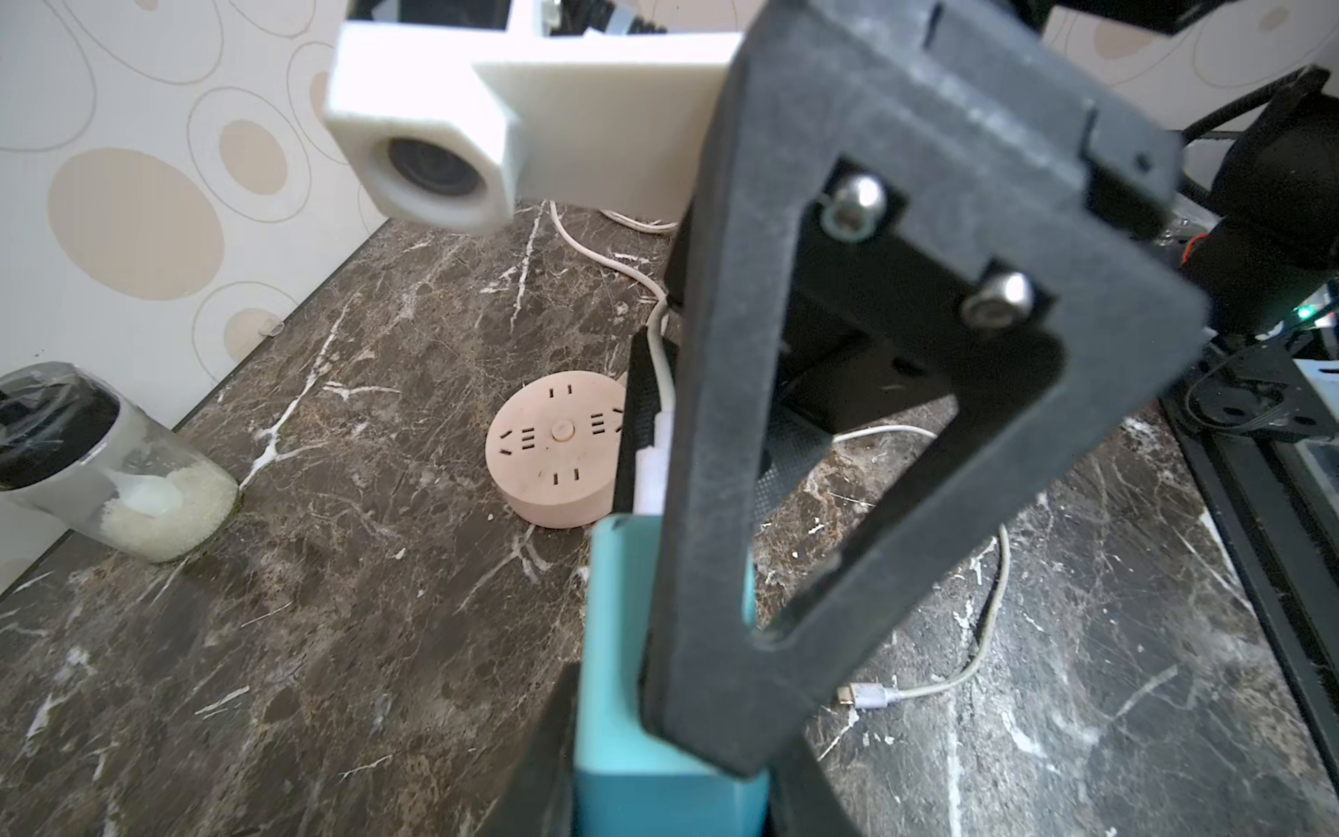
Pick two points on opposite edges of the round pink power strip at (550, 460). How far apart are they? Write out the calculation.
True size ≈ 10.2 cm
Opposite edges: (542, 526), (562, 372)
Apparent size = √((562 - 542)² + (526 - 372)²) = 155 px
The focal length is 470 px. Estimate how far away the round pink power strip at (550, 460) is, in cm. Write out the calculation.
Depth = focal length × true size / apparent size = 470 × 10.2 / 155 = 30.9 cm
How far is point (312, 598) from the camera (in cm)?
28.1
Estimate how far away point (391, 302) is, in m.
0.449
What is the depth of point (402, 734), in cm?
23.6
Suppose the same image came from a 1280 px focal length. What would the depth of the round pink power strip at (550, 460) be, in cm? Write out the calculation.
Depth = focal length × true size / apparent size = 1280 × 10.2 / 155 = 84.2 cm
